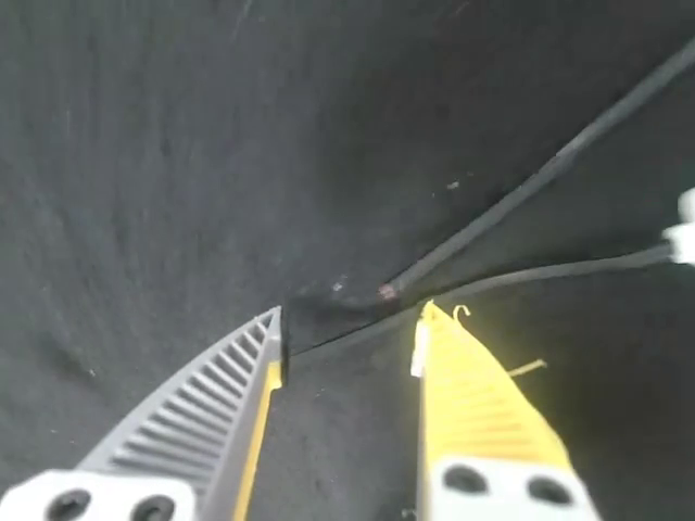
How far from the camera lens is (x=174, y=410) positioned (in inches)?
3.60

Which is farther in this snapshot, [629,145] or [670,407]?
[670,407]

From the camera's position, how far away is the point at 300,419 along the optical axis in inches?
7.18

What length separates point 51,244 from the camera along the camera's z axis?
6.22 inches

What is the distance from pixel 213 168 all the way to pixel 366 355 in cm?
8.1

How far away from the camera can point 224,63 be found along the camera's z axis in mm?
141

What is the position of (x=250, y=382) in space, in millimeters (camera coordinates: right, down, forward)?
(-17, 26, 100)

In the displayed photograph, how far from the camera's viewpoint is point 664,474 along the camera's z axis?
0.191 m

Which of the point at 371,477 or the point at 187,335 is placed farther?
the point at 371,477

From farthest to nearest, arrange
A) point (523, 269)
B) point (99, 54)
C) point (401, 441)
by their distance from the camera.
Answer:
point (401, 441) → point (523, 269) → point (99, 54)

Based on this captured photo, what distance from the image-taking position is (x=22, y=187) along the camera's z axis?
5.97 inches

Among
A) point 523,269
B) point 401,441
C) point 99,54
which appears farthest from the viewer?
point 401,441

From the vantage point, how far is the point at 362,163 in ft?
0.494

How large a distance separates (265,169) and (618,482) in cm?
17.9

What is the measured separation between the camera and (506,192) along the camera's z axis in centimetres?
15.4

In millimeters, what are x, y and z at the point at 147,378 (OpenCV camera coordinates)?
(-67, 44, 176)

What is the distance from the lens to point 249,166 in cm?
15.1

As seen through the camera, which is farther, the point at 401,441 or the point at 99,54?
the point at 401,441

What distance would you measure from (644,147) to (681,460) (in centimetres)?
12.5

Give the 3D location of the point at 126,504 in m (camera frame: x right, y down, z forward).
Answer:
(-0.028, 0.034, 0.068)

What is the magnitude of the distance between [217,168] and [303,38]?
0.045 meters

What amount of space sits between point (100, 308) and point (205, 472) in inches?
4.19

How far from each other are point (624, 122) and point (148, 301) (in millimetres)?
159
